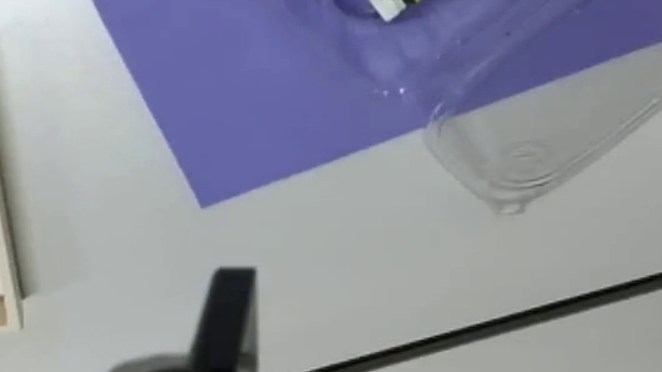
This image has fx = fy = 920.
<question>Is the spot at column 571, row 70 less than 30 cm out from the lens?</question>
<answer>No.</answer>
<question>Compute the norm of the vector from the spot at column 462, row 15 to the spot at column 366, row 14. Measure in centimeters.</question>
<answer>~5.5 cm.</answer>
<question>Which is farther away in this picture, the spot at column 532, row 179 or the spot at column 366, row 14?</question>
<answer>The spot at column 532, row 179.</answer>
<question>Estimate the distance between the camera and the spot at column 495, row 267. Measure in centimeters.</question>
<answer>~66.0 cm.</answer>
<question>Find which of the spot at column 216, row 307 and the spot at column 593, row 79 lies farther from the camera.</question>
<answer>The spot at column 593, row 79.</answer>
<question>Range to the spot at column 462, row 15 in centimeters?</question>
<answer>~51.8 cm.</answer>
